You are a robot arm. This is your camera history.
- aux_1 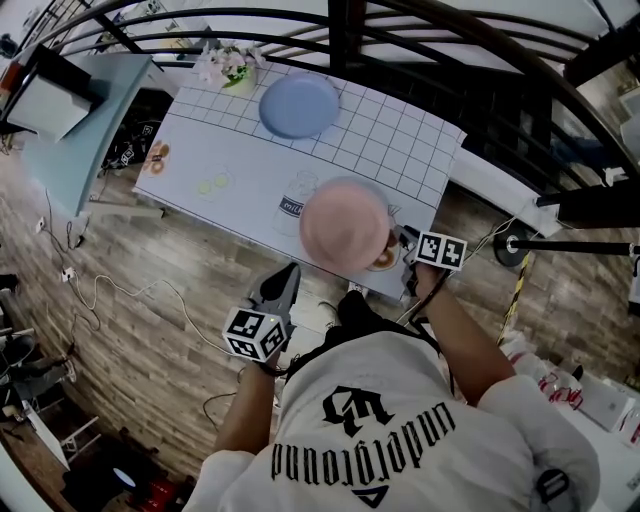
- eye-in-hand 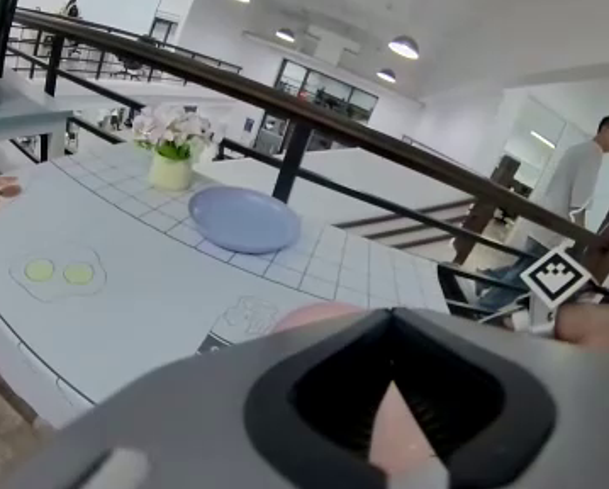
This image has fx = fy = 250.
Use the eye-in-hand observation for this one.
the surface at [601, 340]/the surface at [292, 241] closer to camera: the surface at [601, 340]
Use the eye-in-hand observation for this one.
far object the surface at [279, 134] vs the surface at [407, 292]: the surface at [279, 134]
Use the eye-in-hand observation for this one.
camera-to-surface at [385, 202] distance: 88cm
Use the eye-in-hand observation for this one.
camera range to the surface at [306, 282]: 51cm
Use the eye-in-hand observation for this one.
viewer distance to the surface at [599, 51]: 63cm
